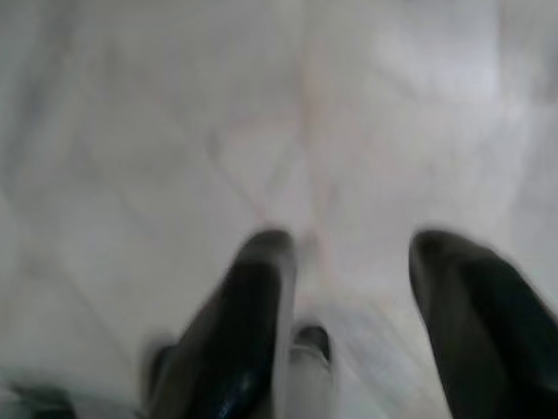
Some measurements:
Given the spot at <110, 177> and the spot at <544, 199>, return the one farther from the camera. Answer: spot at <110, 177>
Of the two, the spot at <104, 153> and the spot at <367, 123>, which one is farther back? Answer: spot at <104, 153>
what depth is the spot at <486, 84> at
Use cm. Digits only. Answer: 67.6
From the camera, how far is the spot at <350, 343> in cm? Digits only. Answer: 66.1
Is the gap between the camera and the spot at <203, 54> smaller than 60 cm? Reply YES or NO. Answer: NO.
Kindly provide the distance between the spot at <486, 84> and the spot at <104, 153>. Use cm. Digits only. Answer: 70.1
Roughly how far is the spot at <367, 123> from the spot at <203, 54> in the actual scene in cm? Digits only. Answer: 34.9
